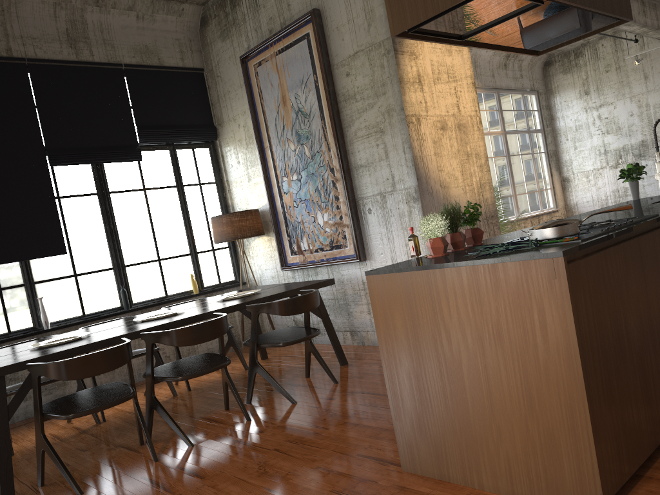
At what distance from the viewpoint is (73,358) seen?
13.5ft

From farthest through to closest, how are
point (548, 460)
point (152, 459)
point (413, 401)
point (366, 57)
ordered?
1. point (366, 57)
2. point (152, 459)
3. point (413, 401)
4. point (548, 460)

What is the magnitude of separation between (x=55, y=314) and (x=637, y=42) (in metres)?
14.8

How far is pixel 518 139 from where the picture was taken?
1526cm

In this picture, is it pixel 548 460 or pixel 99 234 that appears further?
pixel 99 234

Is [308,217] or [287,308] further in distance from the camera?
[308,217]

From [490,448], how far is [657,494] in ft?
2.60

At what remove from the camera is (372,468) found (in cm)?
366

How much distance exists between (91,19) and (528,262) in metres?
7.41

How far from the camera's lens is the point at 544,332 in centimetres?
268

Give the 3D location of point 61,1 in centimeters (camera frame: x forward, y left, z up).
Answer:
(745, 350, 345)

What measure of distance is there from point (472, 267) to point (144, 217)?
6.33 metres

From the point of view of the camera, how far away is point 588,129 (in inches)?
618

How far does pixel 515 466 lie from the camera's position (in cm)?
293

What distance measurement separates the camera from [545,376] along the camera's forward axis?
271 centimetres

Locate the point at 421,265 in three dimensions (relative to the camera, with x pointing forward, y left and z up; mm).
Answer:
(3140, -501, 0)

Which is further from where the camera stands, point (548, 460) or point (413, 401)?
point (413, 401)

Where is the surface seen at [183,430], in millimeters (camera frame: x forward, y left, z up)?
(5245, 1346, -1508)

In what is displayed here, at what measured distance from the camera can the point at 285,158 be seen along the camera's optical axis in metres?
7.84

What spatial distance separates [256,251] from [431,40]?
5.89 meters

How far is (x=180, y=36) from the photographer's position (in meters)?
8.71

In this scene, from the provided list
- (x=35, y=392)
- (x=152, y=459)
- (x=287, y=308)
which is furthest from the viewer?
(x=287, y=308)

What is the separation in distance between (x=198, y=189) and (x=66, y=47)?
2587 millimetres
